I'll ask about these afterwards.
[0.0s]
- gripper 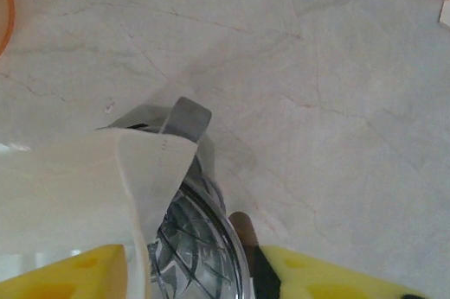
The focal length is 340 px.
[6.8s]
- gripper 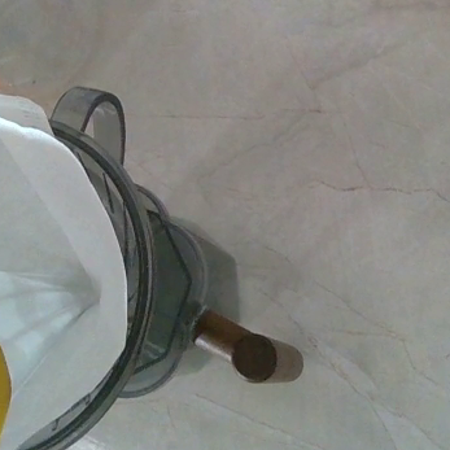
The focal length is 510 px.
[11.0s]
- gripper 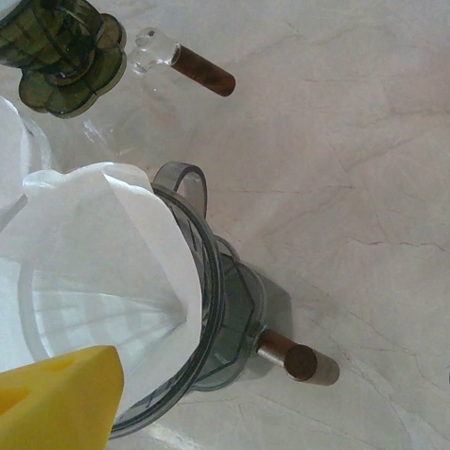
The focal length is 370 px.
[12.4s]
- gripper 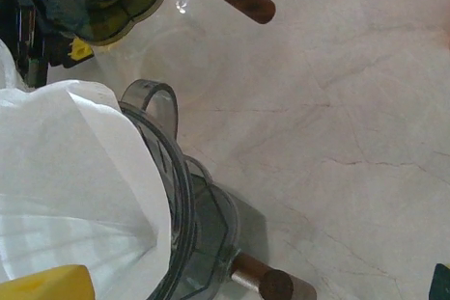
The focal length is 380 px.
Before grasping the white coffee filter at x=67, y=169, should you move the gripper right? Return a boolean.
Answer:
False
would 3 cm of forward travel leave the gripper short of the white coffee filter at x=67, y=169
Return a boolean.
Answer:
True
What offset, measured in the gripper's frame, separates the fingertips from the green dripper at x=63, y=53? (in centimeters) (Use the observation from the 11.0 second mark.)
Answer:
Left: 14.9 cm, up: 6.6 cm, forward: 20.5 cm
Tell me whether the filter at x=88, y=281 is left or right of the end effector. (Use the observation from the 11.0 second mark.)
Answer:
Left
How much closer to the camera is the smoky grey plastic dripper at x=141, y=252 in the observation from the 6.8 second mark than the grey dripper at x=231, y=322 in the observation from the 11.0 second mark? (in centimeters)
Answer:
6.7 cm
